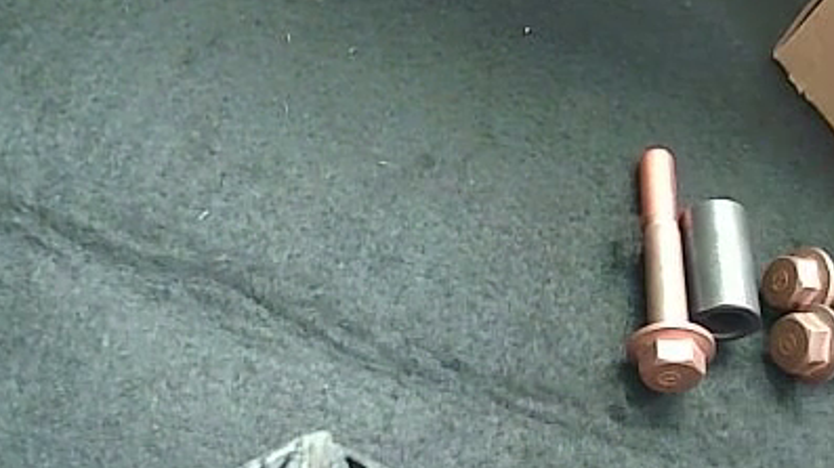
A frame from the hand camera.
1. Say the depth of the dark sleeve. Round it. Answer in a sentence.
The dark sleeve sits about 24 centimetres away.
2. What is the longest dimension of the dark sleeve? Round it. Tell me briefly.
4 centimetres.
